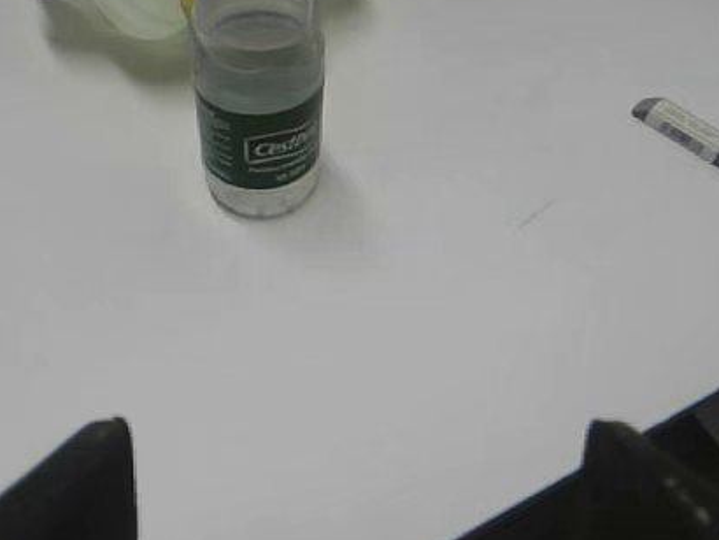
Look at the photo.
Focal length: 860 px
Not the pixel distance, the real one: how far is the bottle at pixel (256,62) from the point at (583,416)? 21.0 centimetres
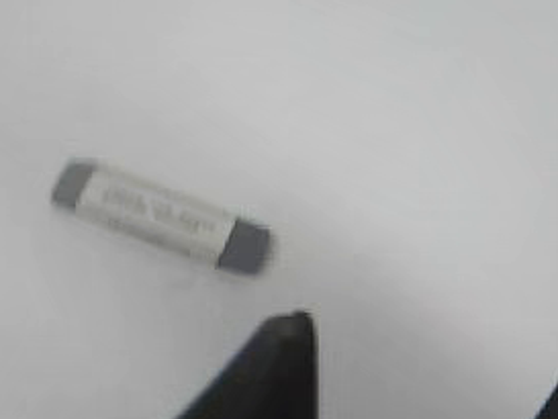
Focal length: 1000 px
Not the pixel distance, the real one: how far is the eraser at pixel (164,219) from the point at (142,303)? 2.5 centimetres
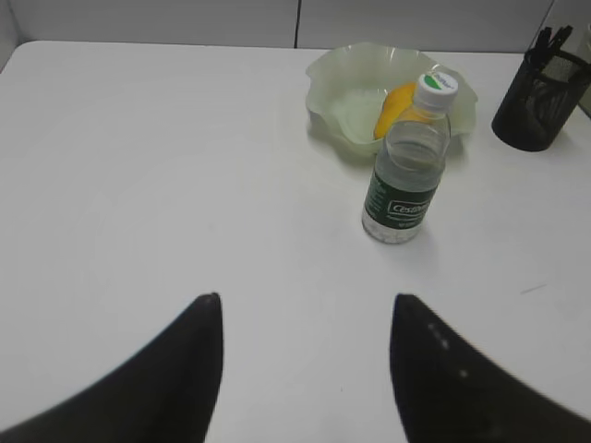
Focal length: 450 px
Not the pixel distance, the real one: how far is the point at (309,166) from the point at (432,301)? 20.2 centimetres
